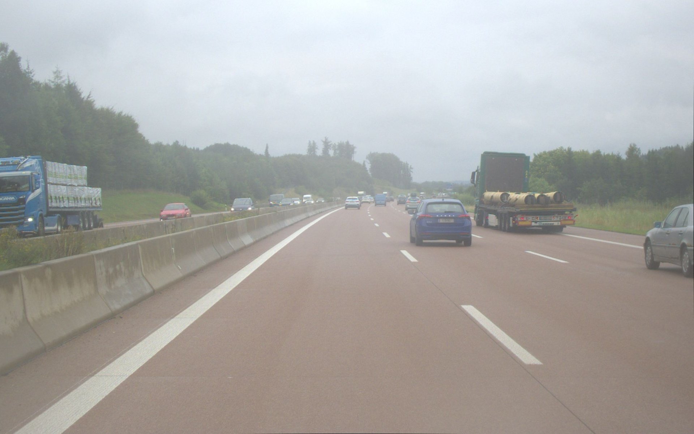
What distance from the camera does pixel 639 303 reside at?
58.9ft

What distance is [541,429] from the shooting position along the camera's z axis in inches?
324

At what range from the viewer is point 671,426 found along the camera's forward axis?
836cm

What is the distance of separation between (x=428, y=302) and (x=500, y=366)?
6.63 metres

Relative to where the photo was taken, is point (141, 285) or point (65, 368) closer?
point (65, 368)

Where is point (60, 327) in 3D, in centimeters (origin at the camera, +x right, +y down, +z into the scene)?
(-288, 115, 1254)

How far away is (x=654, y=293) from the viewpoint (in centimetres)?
1954

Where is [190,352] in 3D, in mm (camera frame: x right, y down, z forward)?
(-1526, 1373, 12246)

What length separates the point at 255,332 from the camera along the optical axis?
14.0m

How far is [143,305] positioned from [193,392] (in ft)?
24.6

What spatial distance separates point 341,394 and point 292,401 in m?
0.51

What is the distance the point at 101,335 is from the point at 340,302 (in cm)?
492

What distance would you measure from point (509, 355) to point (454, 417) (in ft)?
10.9

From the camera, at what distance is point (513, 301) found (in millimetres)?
18301

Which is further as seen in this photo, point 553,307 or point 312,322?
point 553,307

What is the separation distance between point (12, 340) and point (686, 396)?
576 centimetres

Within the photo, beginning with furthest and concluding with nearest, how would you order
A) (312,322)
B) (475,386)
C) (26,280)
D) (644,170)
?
(644,170), (312,322), (26,280), (475,386)

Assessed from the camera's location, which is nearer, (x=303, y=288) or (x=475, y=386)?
(x=475, y=386)

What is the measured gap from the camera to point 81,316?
1352 cm

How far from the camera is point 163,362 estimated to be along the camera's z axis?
11375 mm

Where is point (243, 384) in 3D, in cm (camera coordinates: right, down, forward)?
(-82, 139, 1006)

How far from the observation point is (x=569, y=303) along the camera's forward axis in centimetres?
1796

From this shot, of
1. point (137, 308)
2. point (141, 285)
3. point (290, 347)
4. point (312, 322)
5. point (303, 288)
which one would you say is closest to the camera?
point (290, 347)
